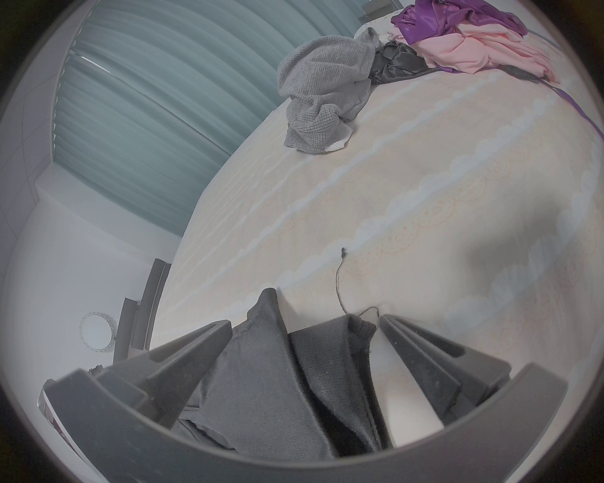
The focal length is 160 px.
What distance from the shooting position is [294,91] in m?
0.16

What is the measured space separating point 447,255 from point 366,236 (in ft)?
0.18

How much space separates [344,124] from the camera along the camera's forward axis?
175mm

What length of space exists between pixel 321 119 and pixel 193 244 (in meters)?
0.56

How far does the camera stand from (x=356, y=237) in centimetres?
11.7

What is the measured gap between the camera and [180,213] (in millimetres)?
1826

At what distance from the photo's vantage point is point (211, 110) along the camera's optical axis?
97.5 centimetres

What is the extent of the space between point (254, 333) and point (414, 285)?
0.14m

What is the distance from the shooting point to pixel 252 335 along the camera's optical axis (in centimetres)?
13.6

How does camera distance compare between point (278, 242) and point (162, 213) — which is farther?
point (162, 213)

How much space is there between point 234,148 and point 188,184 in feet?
2.34

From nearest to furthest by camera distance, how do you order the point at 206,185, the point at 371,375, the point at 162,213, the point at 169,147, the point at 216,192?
the point at 371,375, the point at 216,192, the point at 169,147, the point at 206,185, the point at 162,213

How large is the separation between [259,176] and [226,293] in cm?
23.7

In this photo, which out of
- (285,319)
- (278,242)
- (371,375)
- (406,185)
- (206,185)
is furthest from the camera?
(206,185)

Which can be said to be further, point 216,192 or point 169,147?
point 169,147

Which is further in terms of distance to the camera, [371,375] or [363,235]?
[363,235]

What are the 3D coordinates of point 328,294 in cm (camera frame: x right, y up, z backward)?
(1.9, -3.7, -11.2)

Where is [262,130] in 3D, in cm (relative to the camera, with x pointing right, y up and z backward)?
(-17.6, 49.9, -64.0)

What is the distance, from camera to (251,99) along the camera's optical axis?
96.4 cm

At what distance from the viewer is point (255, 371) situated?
0.12 metres

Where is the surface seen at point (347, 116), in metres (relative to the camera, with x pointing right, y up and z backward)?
(0.064, 0.173, -0.188)

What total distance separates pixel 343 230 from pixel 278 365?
0.12 meters

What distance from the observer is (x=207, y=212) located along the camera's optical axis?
583 mm
